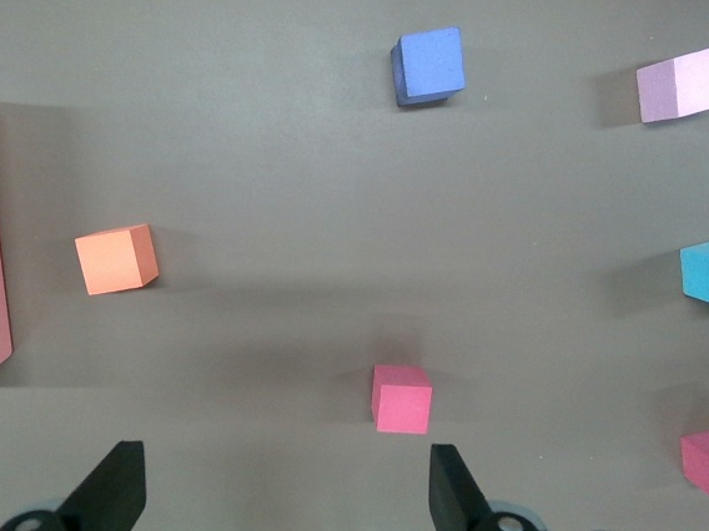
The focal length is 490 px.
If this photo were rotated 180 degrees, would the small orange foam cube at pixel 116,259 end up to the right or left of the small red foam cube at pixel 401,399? right
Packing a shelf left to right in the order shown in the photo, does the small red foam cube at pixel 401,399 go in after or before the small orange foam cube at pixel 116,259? after
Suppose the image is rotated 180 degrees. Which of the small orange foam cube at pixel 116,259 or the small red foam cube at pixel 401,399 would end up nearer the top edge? the small red foam cube
